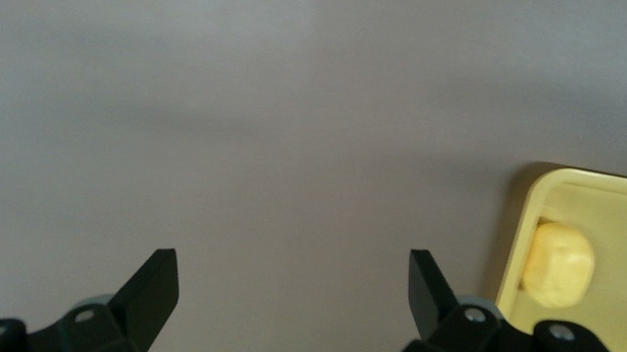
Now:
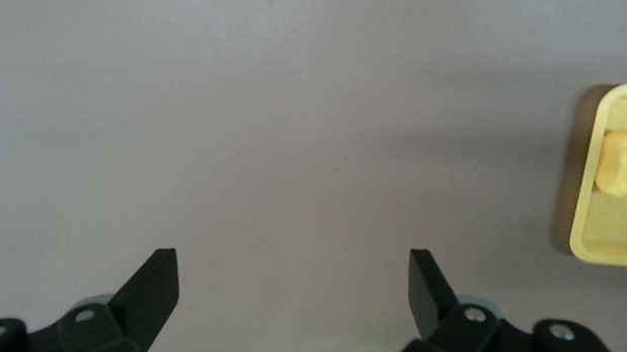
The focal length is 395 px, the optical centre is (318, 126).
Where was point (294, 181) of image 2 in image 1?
[178, 224]
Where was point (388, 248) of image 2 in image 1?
[276, 316]
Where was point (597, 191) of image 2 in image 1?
[523, 290]
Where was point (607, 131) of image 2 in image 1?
[541, 219]
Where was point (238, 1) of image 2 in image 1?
[128, 14]
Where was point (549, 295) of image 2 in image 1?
out of view
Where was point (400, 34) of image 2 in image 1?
[304, 73]
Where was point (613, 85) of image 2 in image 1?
[554, 166]
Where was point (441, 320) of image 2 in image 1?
on the gripper
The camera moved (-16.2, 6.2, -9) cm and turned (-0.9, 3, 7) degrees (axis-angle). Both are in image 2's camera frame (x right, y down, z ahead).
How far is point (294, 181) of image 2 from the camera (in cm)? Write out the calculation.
Match in image 1: (178, 224)
Lens distortion: small
Without the rotation = (178, 224) rotated by (0.9, -3, -7) degrees = (168, 237)
Shift in x = 168 − 294 = -126 px
Pixels from centre = 168 − 318 = -150 px
Depth = (focal length × move right − pixels from centre × move ahead) / shift = (395 × (-16.2) − (-150) × (-9)) / (-126) = (-6399 − 1350) / (-126) = -7749 / (-126) = 61.5 cm
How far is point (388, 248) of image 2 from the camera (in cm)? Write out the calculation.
Match in image 1: (276, 316)
Lens distortion: small
Without the rotation = (276, 316) rotated by (0.9, -3, -7) degrees = (279, 314)
Shift in x = 279 − 388 = -109 px
Pixels from centre = 279 − 318 = -39 px
Depth = (focal length × move right − pixels from centre × move ahead) / shift = (395 × (-16.2) − (-39) × (-9)) / (-109) = (-6399 − 351) / (-109) = -6750 / (-109) = 61.9 cm
